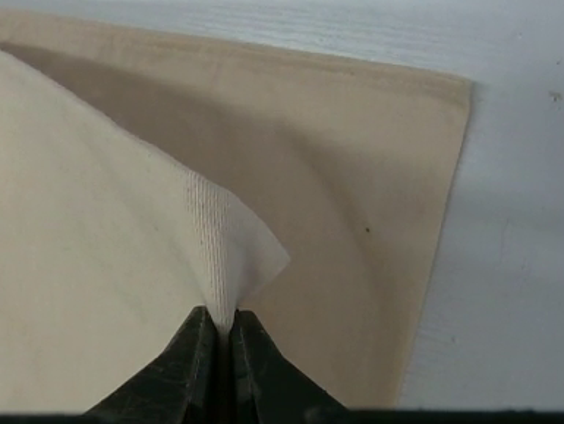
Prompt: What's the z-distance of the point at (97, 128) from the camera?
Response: About 25.5 cm.

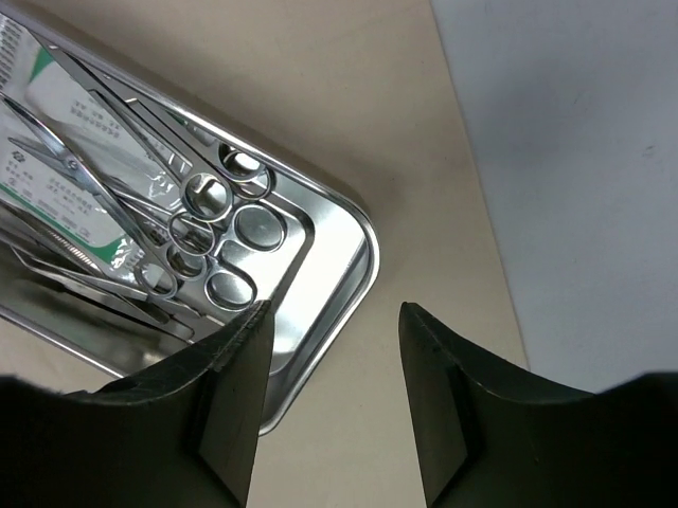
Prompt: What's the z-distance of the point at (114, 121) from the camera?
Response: About 21.7 cm.

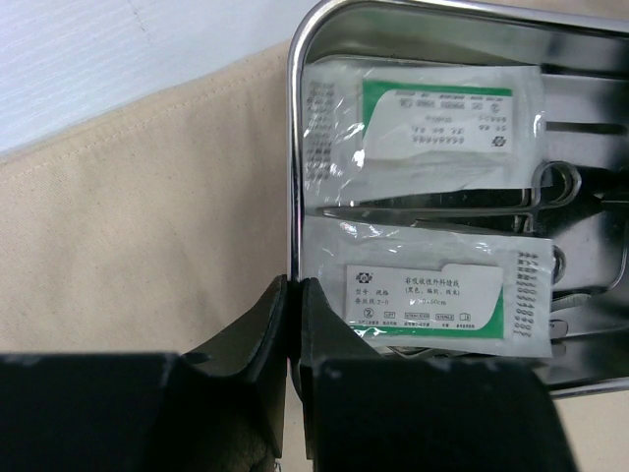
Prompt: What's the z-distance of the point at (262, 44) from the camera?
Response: About 16.8 cm.

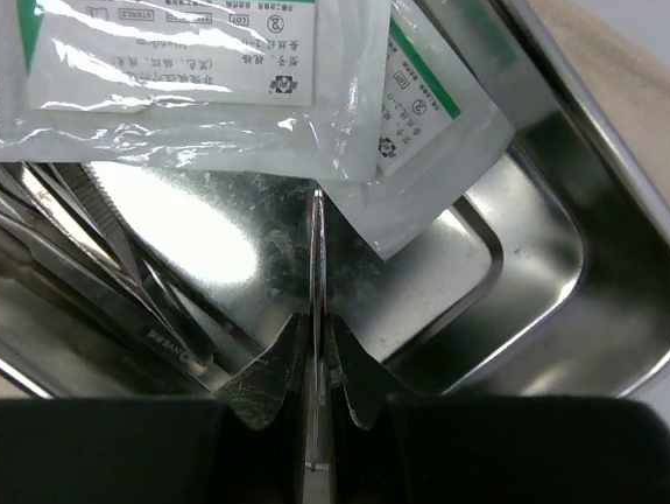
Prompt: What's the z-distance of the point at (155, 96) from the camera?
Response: About 13.2 cm.

